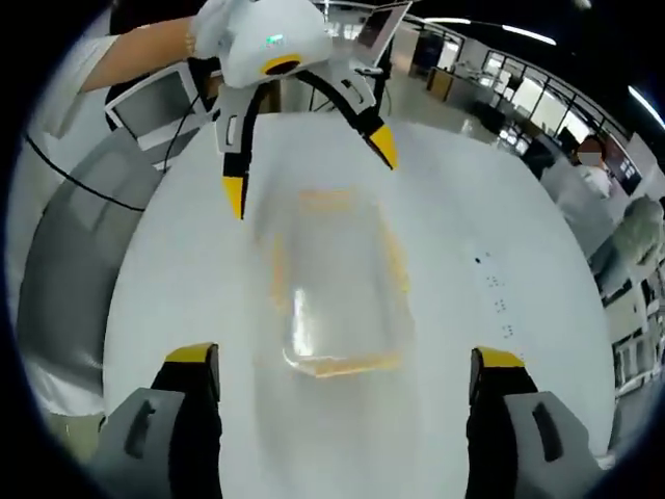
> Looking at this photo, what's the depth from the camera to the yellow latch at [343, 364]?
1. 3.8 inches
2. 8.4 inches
2
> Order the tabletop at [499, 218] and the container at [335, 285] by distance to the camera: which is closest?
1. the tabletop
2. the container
2
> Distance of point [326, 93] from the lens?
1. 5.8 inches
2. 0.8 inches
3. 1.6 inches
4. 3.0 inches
1
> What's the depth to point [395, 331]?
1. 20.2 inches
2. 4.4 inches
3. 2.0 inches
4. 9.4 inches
4
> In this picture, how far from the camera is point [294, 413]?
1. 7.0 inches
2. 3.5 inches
1
